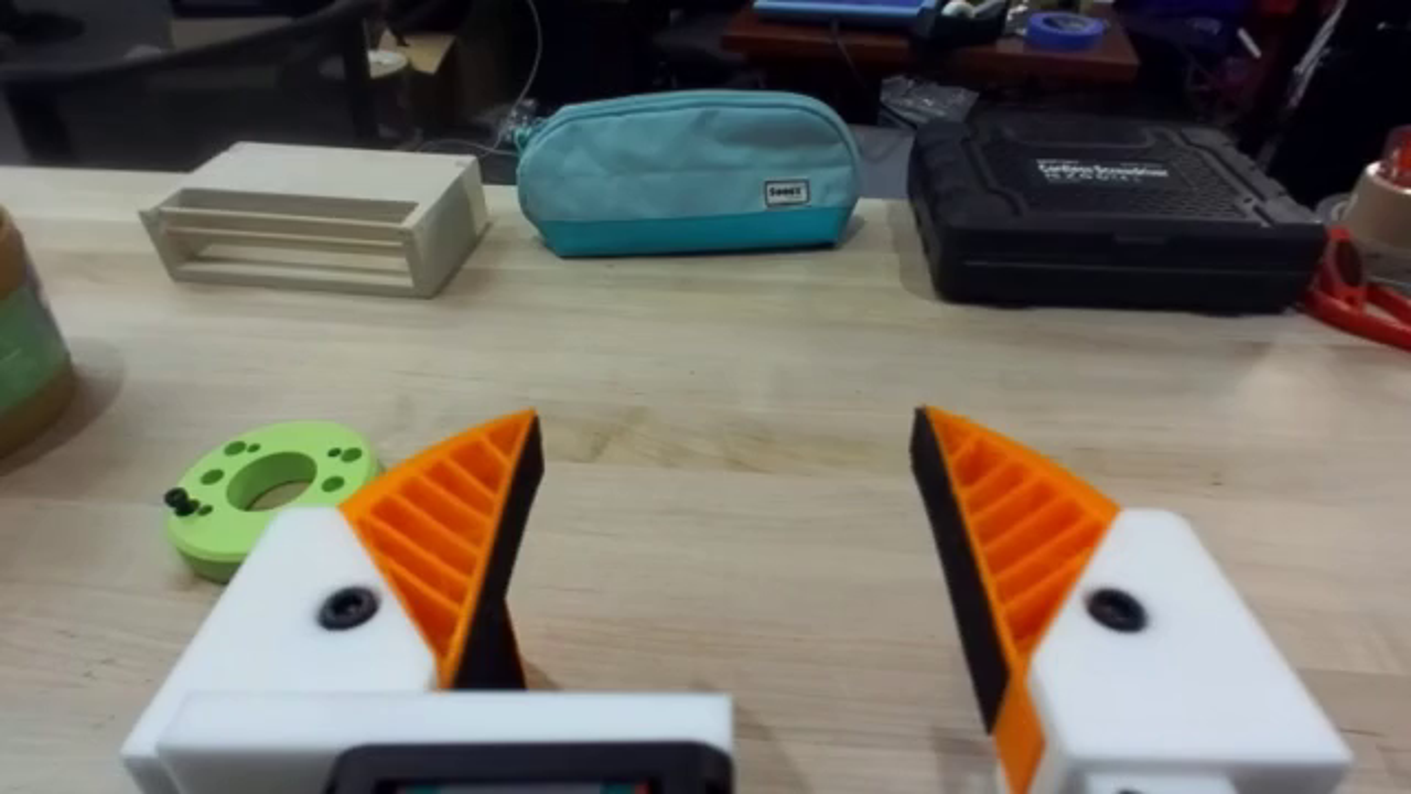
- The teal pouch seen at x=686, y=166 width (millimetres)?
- 106 mm.
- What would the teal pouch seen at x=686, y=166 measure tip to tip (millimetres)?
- 237 mm.
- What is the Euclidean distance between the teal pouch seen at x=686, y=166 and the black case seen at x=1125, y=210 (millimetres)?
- 276 mm.
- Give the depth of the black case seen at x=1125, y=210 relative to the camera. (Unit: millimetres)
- 485 mm.
